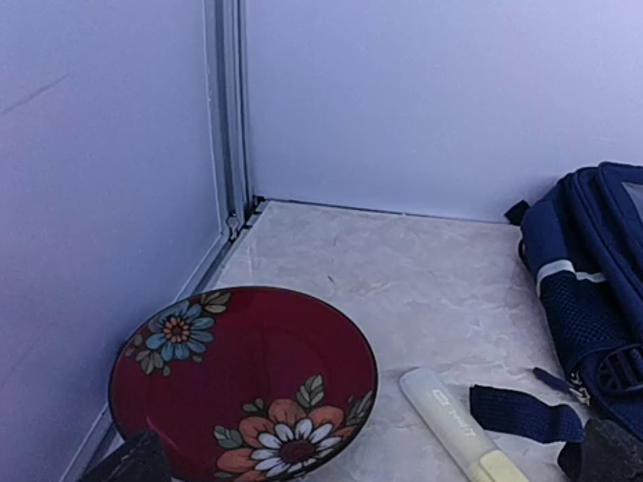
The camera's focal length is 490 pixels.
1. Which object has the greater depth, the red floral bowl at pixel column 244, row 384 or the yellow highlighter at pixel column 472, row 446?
Probably the red floral bowl.
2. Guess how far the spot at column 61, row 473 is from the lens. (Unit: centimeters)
About 26.3 cm from the camera.
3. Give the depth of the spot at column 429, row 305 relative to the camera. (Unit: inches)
The depth is 13.9 in.
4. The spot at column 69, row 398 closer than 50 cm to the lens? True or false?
true
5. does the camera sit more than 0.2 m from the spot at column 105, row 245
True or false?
true
